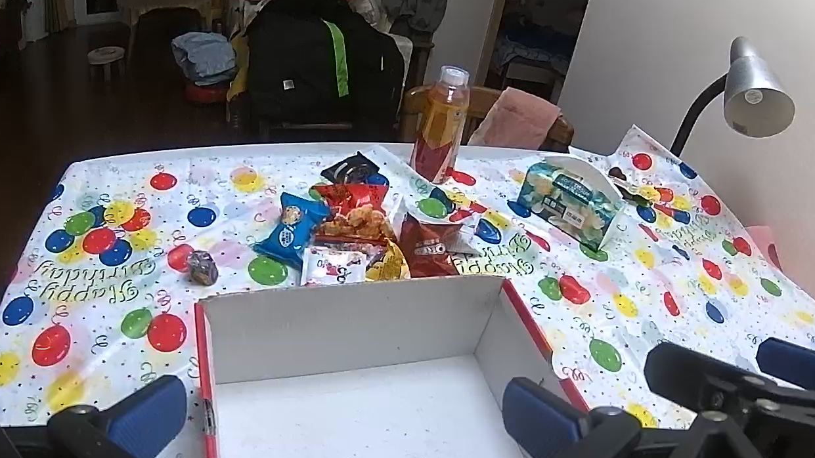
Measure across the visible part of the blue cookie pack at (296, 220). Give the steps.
Physical size ≈ 7.9 cm
Edge pixels: (276, 258), (307, 200)
Size in the image = √((307 − 276)² + (258 − 200)²) = 66 px
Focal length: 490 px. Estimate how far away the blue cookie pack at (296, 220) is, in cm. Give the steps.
Depth = focal length × physical size ÷ size in the image = 490 × 7.9 ÷ 66 = 58.7 cm
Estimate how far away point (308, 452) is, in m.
0.394
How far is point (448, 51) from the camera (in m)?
2.285
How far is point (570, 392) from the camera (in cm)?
34.5
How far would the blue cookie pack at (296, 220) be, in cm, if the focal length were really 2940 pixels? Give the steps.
Depth = focal length × physical size ÷ size in the image = 2940 × 7.9 ÷ 66 = 351.9 cm
